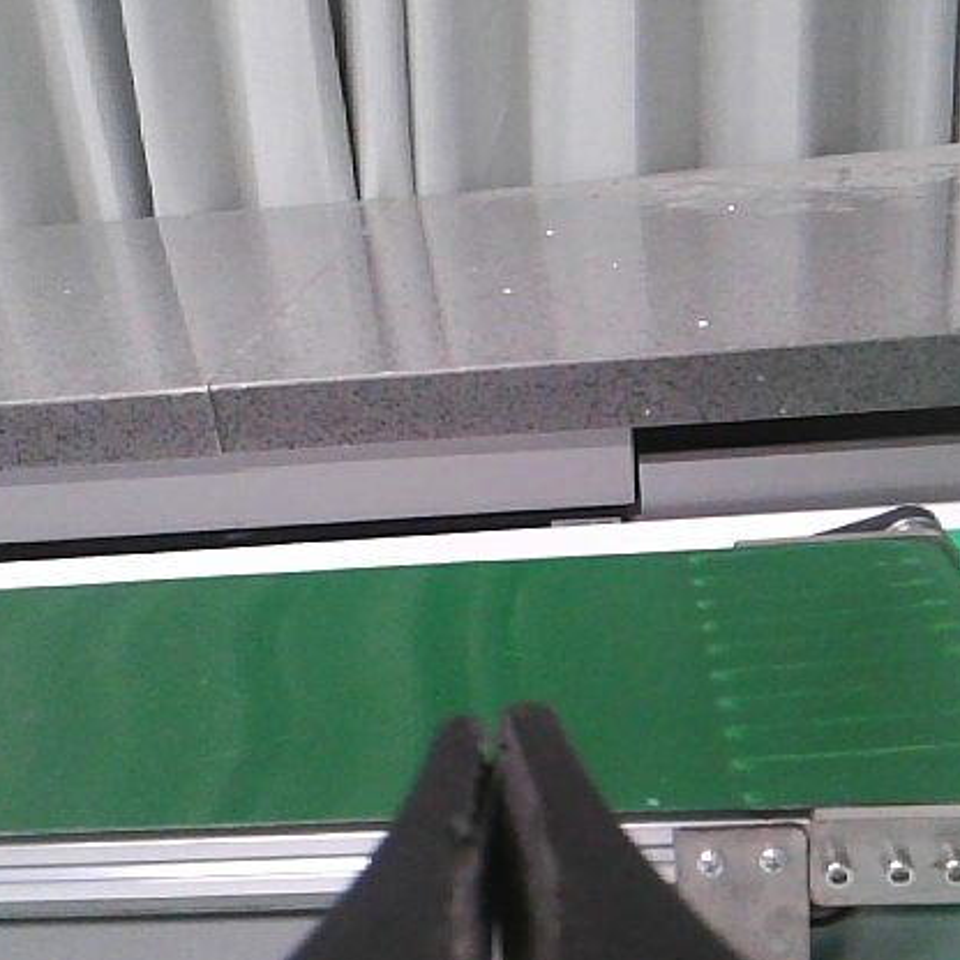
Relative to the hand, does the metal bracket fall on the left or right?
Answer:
right
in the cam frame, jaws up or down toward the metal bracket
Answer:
down
